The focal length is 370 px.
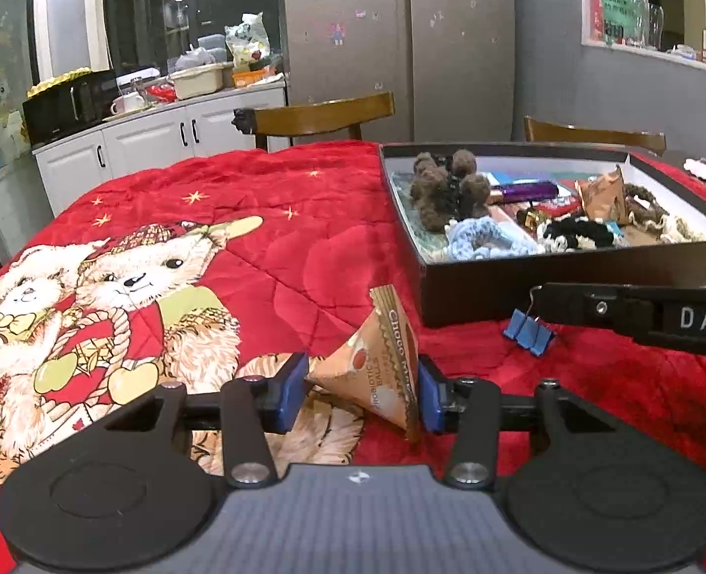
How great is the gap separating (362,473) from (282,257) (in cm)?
22.2

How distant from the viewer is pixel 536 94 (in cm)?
128.2

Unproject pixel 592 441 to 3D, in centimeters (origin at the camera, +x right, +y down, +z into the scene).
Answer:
(5.0, 3.3, 6.1)

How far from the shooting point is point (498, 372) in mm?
173

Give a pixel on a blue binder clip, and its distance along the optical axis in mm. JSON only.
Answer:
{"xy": [531, 332], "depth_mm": 172}

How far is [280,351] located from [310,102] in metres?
1.261

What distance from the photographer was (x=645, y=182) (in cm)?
32.7

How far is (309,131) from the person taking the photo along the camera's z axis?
1036mm

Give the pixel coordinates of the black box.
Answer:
[585,275]

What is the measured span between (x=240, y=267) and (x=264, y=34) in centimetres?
181.0

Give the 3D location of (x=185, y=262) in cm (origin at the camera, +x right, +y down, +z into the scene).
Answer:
(-13.4, -1.9, 27.7)

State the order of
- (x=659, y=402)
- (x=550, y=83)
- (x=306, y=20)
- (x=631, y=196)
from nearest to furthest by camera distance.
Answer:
(x=659, y=402) → (x=631, y=196) → (x=306, y=20) → (x=550, y=83)

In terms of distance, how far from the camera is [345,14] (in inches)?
41.87

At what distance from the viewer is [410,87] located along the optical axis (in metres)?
1.270

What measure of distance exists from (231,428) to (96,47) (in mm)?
2390

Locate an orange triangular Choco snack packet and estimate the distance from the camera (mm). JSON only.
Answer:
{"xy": [379, 361], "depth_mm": 135}

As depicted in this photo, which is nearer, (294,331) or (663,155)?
(294,331)

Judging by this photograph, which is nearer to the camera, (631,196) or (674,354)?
(674,354)

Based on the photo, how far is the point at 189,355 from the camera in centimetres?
19.1

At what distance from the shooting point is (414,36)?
115.0 centimetres

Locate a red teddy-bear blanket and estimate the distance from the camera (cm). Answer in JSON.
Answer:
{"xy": [262, 241], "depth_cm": 29.3}
